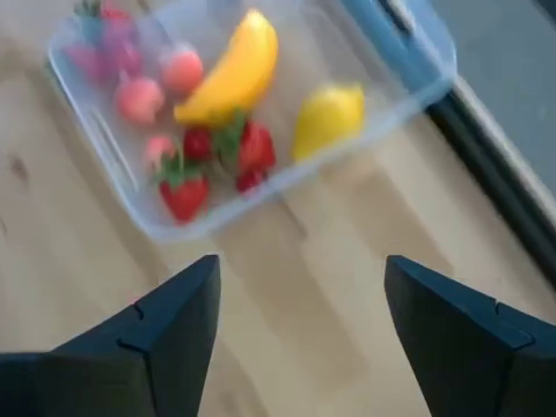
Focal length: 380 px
Where along the depth axis is point (166, 331), counting from the camera? Reply in plain English.
=> Along the camera's viewing axis, point (166, 331) is 6.4 centimetres out.
Can you tell if point (169, 345) is more than 5.2 centimetres away from the camera? Yes or no?
=> yes
Is point (393, 122) less than 20 centimetres from the camera? Yes or no?
=> no
How far is point (458, 35) from me, looking through this camera? Reply in plain English.
=> In this image, the depth of point (458, 35) is roughly 117.1 centimetres.
